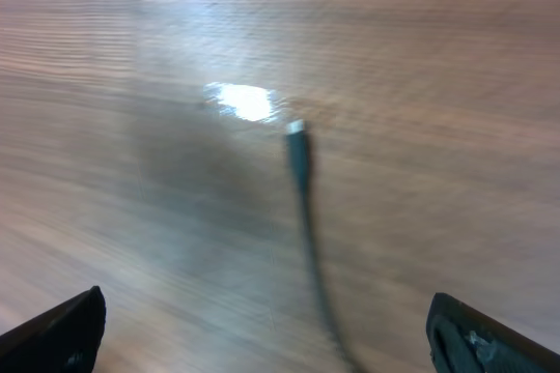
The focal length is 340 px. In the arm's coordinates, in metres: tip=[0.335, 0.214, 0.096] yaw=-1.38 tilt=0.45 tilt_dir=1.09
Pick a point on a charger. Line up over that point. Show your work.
Charger: at (300, 197)
Going straight down, the gripper lands at: (334, 218)
Error right in the picture ≈ -0.020 m
Error up in the picture ≈ 0.011 m
Picture right, in the arm's axes = (cos(yaw), sin(yaw)) = (cos(-1.38), sin(-1.38)) = (0.190, -0.982)
Picture up, in the arm's axes = (-sin(yaw), cos(yaw)) = (0.982, 0.190)
Move = error right × picture right + error up × picture up = -0.020 × (0.190, -0.982) + 0.011 × (0.982, 0.190) = (0.007, 0.022) m
Goal = tip + move = (0.335, 0.214) + (0.007, 0.022) = (0.342, 0.236) m
Distance to move = √(0.007² + 0.022²) = 0.023 m
Lined up before the move (within 0.02 m)? 0.023 ≥ 0.02, so no
